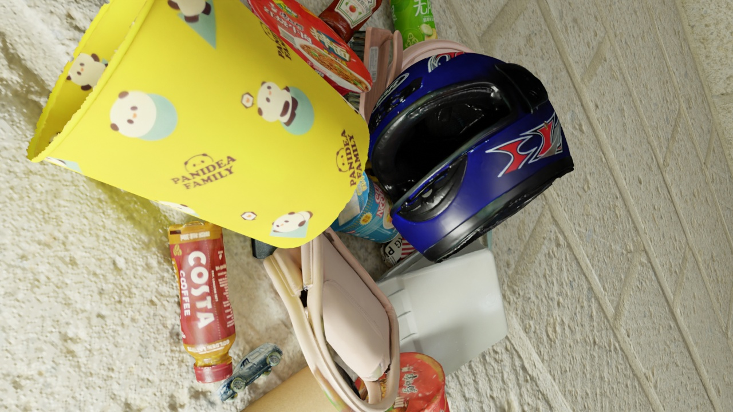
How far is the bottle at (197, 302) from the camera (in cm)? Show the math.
Edge pixels: (193, 221), (216, 382)
Real span: about 18.1 cm
Span in the image = sqrt((216 - 193)^2 + (382 - 221)^2) = 163 px
Focal length: about 530 px
Distance = focal length * real span / span in the image = 530 * 18.1 / 163 = 58.9 cm
